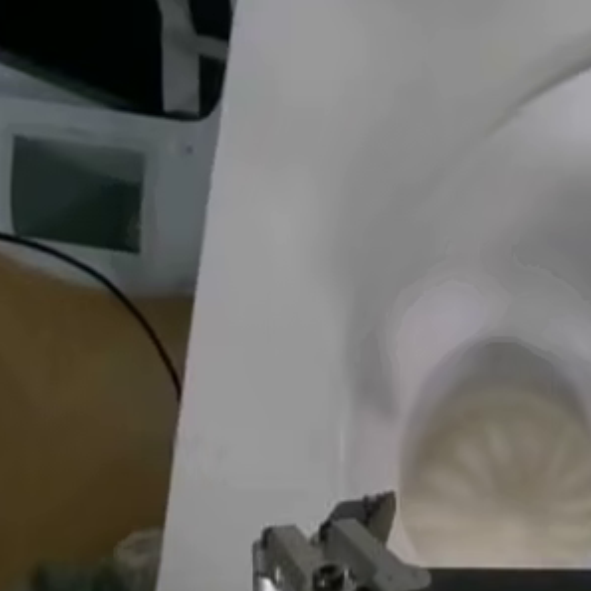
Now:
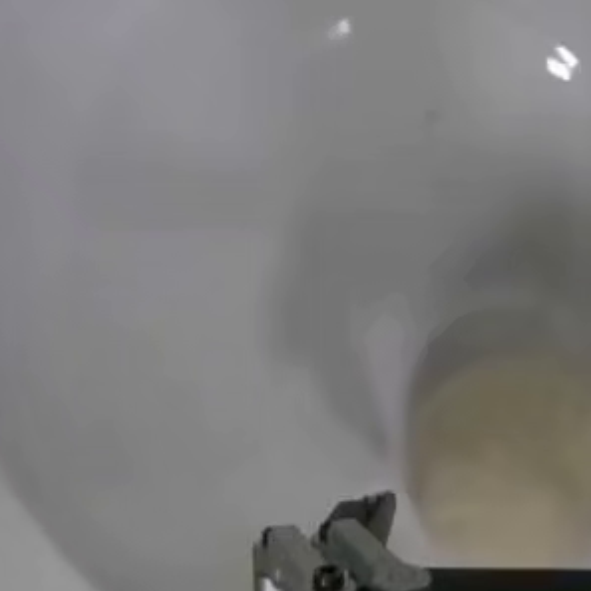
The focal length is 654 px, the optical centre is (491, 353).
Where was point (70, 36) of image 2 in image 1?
[433, 281]
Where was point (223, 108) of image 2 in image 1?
[545, 322]
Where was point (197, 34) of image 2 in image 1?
[526, 264]
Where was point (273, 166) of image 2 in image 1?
[584, 367]
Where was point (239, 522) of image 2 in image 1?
out of view
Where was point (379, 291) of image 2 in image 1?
out of view
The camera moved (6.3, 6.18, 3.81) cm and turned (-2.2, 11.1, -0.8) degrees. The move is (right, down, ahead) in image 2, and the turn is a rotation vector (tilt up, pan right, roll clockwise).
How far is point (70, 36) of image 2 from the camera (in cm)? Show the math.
Match in image 1: (433, 281)
Lens distortion: small
Without the rotation = (433, 281) rotated by (2.2, -11.1, 0.8) degrees = (302, 250)
Disparity in x = 302 - 70 = 232 px
Pixels from centre = 302 - 491 = -189 px
Depth = (focal length × move right - pixels from centre × move ahead) / disparity = (654 × 6.3 - (-189) × 3.81) / 232 = (4120.2 - (-720.09)) / 232 = 4840.29 / 232 = 20.9 cm
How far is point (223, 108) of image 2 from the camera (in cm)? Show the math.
Match in image 1: (545, 322)
Lens distortion: small
Without the rotation = (545, 322) rotated by (2.2, -11.1, 0.8) degrees = (418, 296)
Disparity in x = 418 - 223 = 195 px
Pixels from centre = 418 - 491 = -73 px
Depth = (focal length × move right - pixels from centre × move ahead) / disparity = (654 × 6.3 - (-73) × 3.81) / 195 = (4120.2 - (-278.13)) / 195 = 4398.33 / 195 = 22.6 cm
